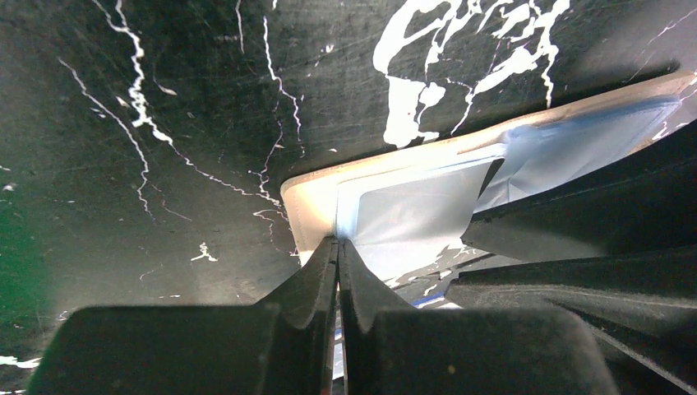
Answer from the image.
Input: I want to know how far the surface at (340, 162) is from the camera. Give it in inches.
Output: Around 4.3 in.
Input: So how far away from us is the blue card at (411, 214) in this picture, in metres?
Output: 0.139 m from the camera.
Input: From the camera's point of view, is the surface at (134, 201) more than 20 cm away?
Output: no
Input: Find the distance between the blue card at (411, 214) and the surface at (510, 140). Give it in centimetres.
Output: approx 4.4 cm
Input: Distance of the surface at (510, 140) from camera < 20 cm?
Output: yes
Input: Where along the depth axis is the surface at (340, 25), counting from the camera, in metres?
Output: The camera is 0.070 m from the surface at (340, 25).
